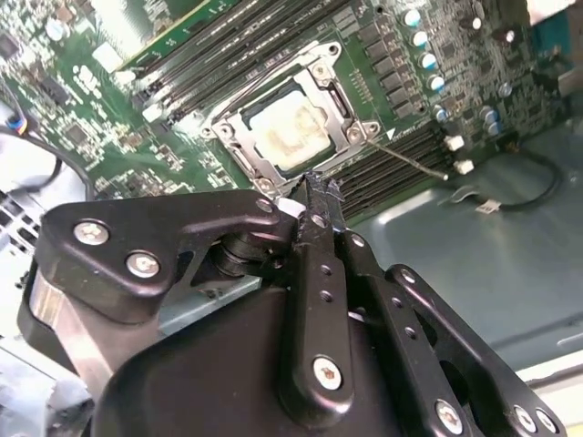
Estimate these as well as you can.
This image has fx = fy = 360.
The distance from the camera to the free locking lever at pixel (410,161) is 9.7 inches.
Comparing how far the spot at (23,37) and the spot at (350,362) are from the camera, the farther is the spot at (23,37).
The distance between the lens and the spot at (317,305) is 3.1 inches.
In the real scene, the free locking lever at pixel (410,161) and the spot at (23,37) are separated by 9.8 inches, point to point.
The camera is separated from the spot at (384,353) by 3.1 inches.
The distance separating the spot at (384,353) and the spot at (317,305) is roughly 0.7 inches.
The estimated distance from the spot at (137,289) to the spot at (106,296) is 0.2 inches.
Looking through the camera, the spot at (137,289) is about 2.6 inches away.
